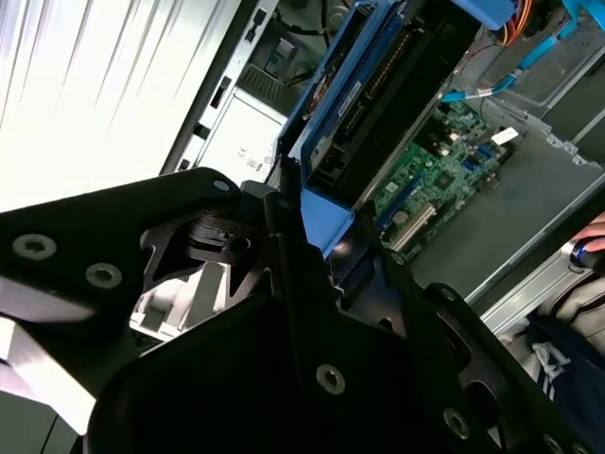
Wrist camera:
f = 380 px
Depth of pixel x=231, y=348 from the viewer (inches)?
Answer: 3
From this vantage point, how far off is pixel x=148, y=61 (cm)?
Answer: 27
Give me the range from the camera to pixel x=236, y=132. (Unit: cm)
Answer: 31
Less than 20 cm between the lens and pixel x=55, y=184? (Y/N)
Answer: N.
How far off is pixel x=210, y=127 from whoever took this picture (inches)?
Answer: 12
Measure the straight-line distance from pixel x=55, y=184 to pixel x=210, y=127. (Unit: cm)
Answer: 15
